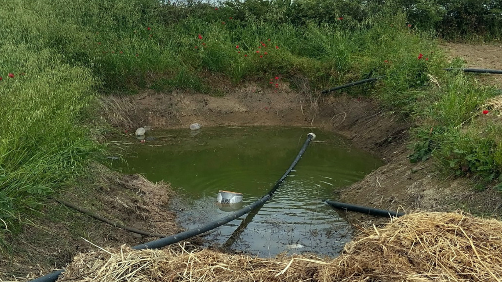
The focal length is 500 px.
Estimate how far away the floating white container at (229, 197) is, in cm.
597.3
